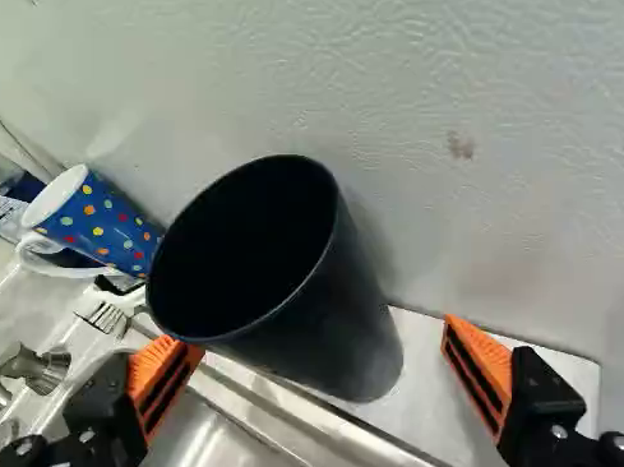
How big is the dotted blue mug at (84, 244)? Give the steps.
Real size ~ 12.8 cm
Endpoints: (61, 276), (122, 194)
Apparent size = sqrt((122 - 61)**2 + (276 - 194)**2) = 102 px
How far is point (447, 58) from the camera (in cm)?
8.8
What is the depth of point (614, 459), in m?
0.094
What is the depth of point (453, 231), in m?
0.150
